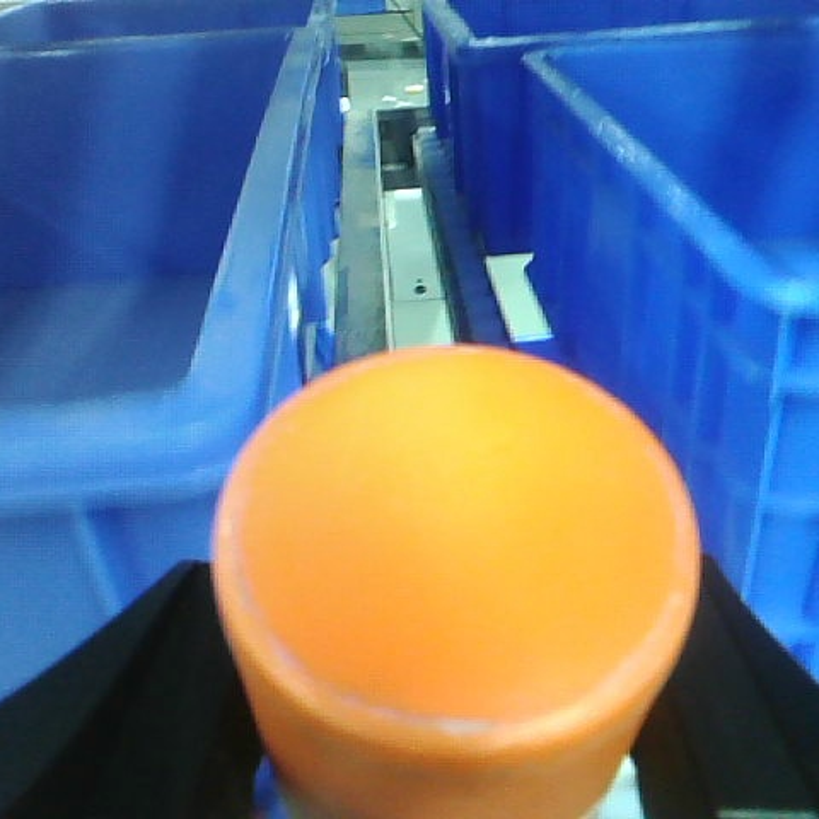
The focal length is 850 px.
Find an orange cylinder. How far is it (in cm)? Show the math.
Location: (456, 529)
Endpoints: (214, 581), (698, 581)
Apparent size = 698 − 214 = 484 px
True size ≈ 4.6 cm
Depth = focal length × true size / apparent size = 850 × 4.6 / 484 = 8.1 cm
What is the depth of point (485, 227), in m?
0.654
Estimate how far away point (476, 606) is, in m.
0.076
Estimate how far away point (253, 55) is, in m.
0.580
